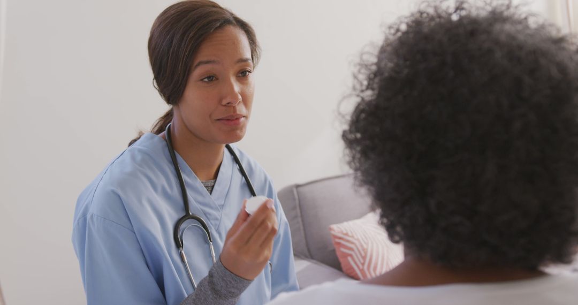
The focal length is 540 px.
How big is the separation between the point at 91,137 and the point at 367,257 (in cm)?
114

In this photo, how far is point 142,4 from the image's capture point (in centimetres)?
206

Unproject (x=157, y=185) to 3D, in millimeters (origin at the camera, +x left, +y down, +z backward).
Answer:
(293, 73, -1193)

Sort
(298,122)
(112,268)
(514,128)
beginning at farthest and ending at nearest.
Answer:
(298,122)
(112,268)
(514,128)

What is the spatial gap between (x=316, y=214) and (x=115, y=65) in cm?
102

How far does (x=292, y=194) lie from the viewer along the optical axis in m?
2.32

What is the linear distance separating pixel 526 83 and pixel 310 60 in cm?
202

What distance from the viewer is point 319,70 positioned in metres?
2.62

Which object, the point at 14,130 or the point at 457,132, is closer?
the point at 457,132

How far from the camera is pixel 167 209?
3.91 feet

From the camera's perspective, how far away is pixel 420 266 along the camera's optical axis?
26.9 inches

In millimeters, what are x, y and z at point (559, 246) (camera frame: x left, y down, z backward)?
(-332, 115, -658)

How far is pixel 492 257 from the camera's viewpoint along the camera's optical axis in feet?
2.12

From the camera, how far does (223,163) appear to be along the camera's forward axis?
1.37m

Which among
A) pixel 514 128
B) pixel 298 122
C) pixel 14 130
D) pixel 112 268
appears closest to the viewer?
pixel 514 128

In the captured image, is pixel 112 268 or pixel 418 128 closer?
pixel 418 128

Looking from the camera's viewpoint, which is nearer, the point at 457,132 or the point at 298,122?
the point at 457,132

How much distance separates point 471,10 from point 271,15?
1796 millimetres

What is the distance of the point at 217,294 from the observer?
3.43ft

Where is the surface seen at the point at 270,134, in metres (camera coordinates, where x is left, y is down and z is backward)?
(0.09, -0.09, -2.48)

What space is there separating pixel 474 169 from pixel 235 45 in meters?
0.76

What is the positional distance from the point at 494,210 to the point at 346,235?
5.01 feet

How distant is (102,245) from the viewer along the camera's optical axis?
1.07 m
